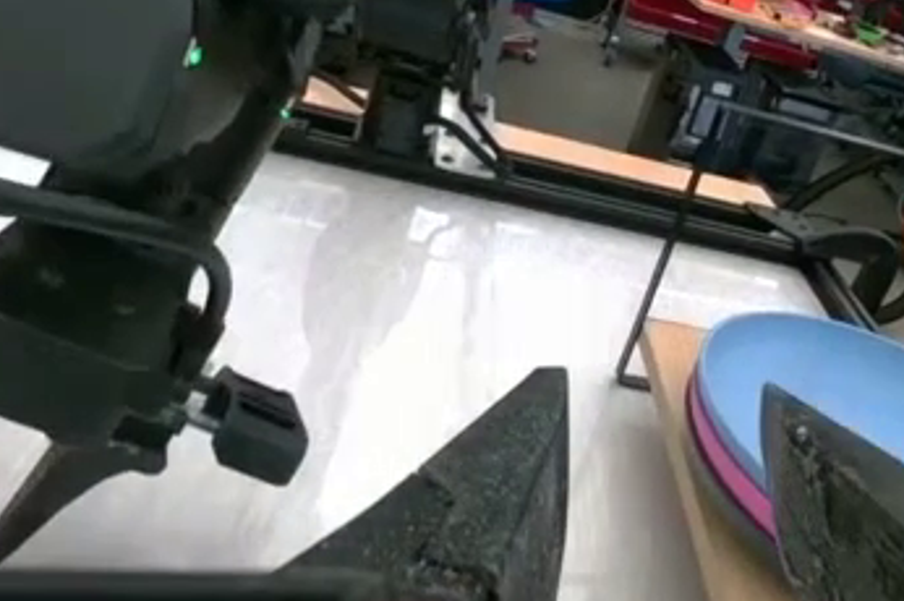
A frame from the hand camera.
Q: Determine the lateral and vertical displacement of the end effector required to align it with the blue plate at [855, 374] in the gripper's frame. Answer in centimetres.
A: right by 13.1 cm; down by 15.1 cm
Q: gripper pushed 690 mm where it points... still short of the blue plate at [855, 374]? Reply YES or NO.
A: NO
